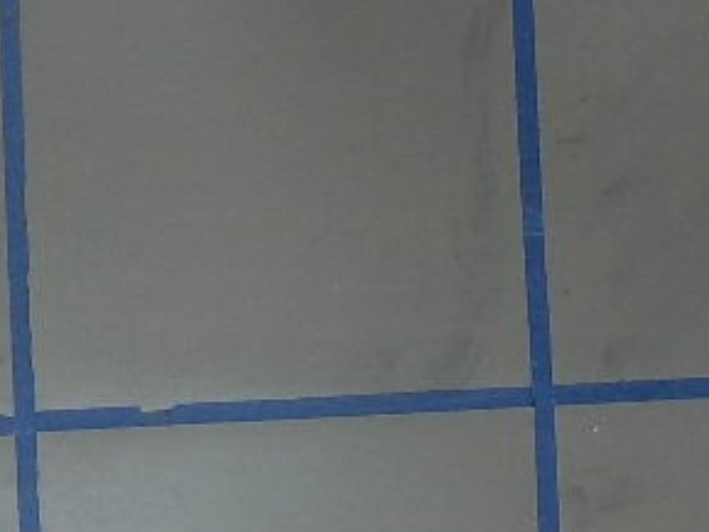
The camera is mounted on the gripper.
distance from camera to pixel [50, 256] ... 55.8 centimeters
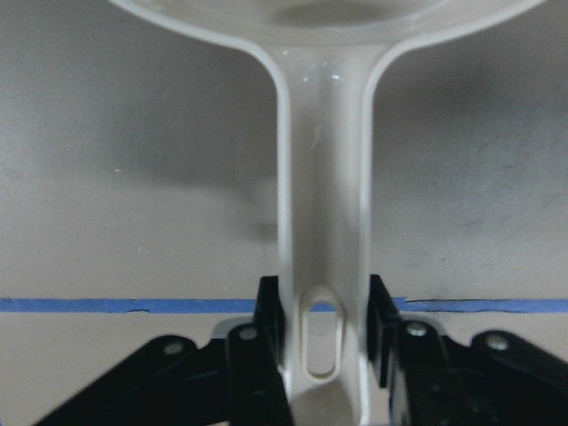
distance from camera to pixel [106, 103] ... 20.6 centimeters
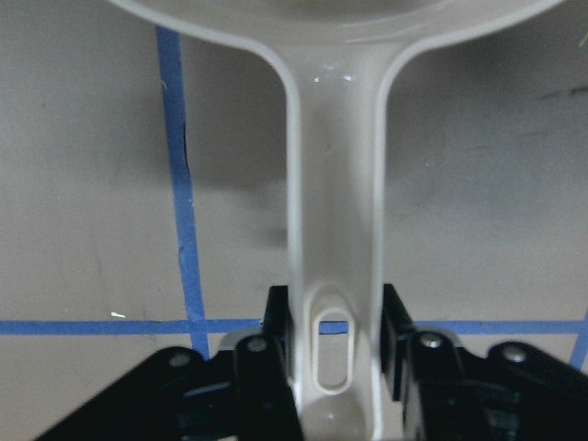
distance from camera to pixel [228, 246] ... 23.2 centimeters
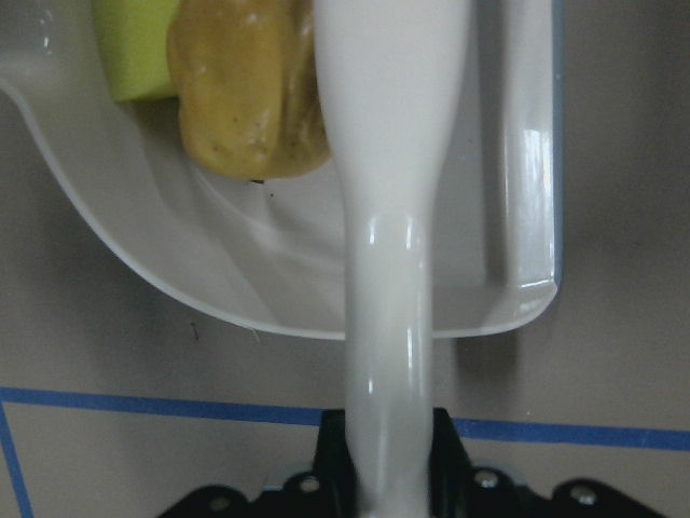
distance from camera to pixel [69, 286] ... 24.7 centimeters
